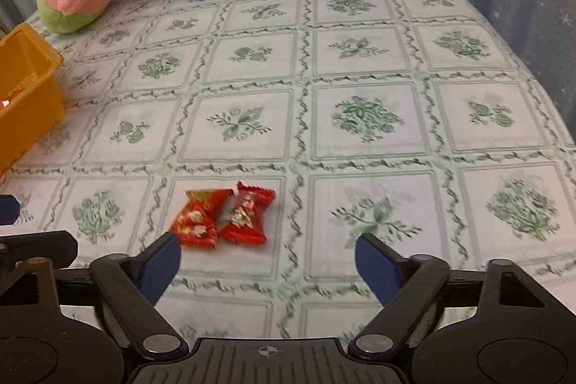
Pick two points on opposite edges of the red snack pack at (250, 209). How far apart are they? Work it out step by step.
Real size ≈ 3.6 cm
Endpoints: (241, 243), (256, 187)
Size in pixels = √((256 − 241)² + (243 − 187)²) = 58 px
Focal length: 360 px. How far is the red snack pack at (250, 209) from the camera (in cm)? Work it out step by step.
Distance from the camera = focal length × real size / size in pixels = 360 × 3.6 / 58 = 22.3 cm
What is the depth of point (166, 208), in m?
0.247
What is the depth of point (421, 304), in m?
0.069
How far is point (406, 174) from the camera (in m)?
0.228
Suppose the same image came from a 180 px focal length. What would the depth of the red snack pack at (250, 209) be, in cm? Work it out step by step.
Distance from the camera = focal length × real size / size in pixels = 180 × 3.6 / 58 = 11.2 cm
